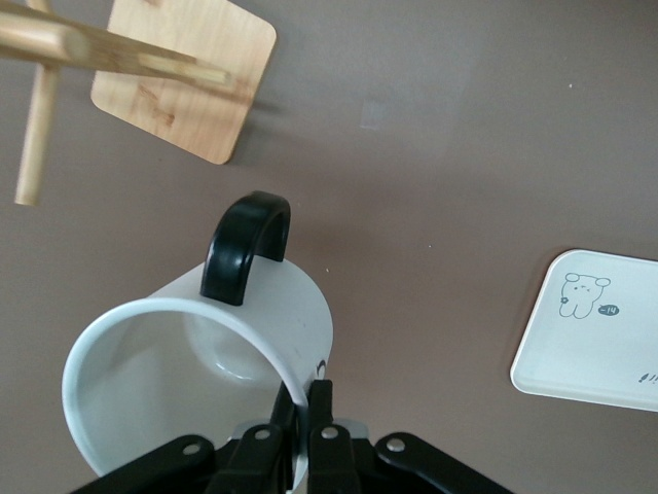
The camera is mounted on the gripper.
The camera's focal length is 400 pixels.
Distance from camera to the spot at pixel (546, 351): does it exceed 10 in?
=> yes
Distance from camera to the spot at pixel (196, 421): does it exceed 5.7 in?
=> yes
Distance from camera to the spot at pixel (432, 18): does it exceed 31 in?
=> no
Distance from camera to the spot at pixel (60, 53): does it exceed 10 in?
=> no
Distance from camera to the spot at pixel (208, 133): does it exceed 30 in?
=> no
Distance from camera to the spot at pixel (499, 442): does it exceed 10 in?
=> yes
